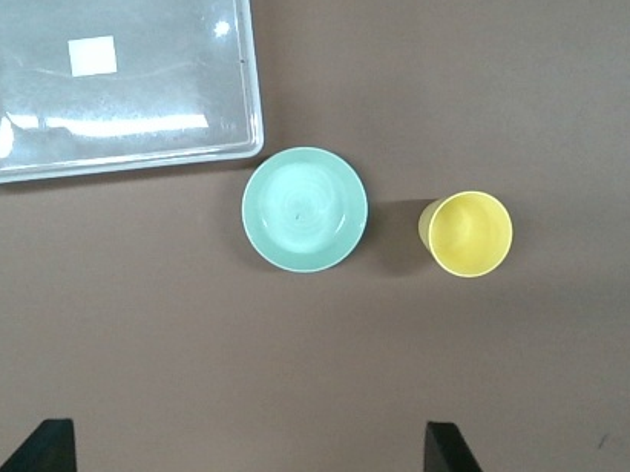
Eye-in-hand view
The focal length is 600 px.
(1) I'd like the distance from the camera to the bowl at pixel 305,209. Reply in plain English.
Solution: The bowl at pixel 305,209 lies at roughly 24.0 inches from the camera.
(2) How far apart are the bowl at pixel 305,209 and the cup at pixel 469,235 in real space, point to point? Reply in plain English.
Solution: The 3D distance between the bowl at pixel 305,209 and the cup at pixel 469,235 comes to 6.6 inches.
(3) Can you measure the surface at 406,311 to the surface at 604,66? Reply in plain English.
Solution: Straight-line distance, the surface at 406,311 to the surface at 604,66: 12.6 inches.
